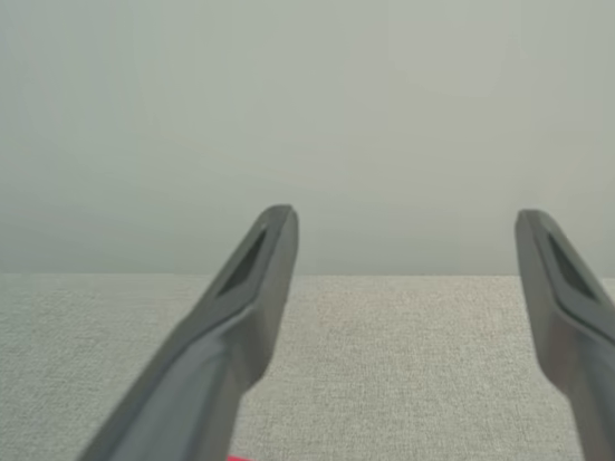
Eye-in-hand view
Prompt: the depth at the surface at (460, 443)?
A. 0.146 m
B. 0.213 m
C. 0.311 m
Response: C.

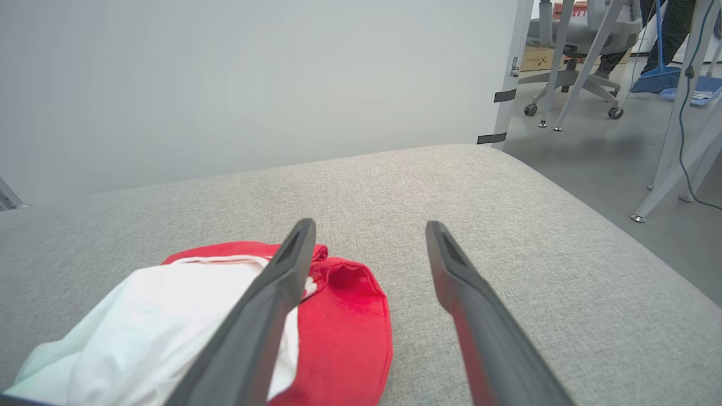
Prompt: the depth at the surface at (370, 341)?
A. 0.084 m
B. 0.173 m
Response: B.

